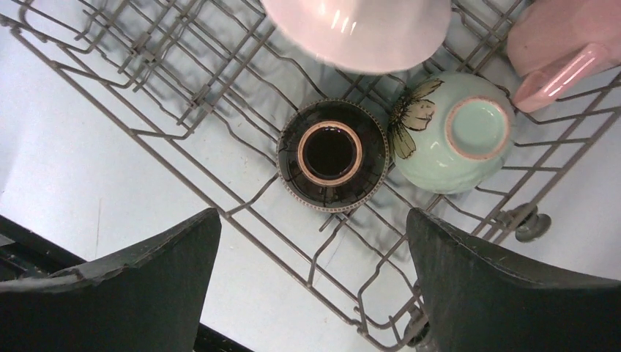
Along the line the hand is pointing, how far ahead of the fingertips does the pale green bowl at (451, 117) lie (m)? 0.116 m
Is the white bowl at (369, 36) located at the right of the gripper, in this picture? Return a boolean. true
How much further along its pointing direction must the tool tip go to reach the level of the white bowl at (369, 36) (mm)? 168 mm
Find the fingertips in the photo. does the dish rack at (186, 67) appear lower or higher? higher
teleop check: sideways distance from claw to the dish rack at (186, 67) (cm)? left: 13.5 cm
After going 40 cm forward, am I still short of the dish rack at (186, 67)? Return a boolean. false
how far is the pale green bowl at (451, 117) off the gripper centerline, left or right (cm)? right: 11.2 cm
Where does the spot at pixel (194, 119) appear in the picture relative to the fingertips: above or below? above
